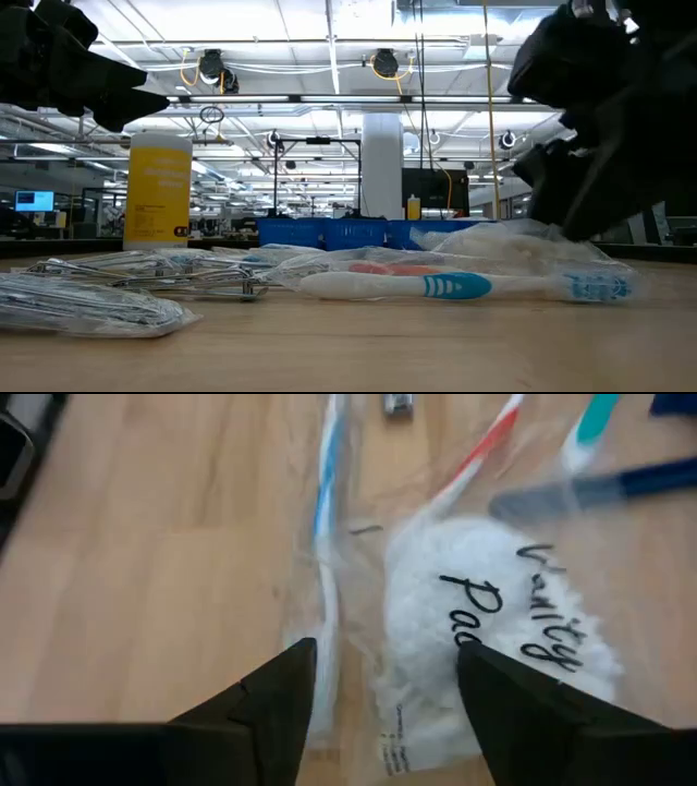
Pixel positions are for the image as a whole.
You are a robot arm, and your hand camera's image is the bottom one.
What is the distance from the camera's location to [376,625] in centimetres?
14.1

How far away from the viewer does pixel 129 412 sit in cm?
21.7

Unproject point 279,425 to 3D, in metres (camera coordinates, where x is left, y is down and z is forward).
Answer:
(0.038, -0.091, 0.191)

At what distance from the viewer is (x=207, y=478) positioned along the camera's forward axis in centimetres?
18.6

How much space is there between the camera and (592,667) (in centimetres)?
10.4

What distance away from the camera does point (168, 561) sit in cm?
17.2

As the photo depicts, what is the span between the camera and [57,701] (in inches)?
6.10

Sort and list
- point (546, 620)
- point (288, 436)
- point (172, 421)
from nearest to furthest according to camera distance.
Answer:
point (546, 620), point (288, 436), point (172, 421)

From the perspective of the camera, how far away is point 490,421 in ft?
0.55

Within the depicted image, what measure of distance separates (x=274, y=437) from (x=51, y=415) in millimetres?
150

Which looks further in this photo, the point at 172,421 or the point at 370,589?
the point at 172,421

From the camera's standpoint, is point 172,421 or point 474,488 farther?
point 172,421

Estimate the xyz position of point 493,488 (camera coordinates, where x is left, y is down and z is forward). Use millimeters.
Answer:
(-64, -46, 156)

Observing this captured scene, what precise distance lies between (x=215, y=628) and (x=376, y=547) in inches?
3.09

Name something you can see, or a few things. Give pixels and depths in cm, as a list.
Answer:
- wrapped toothbrush (325, 557): 15.3 cm

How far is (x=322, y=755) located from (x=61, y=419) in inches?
10.36

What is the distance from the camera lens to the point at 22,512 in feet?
0.65

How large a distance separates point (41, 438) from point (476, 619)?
25.9 cm
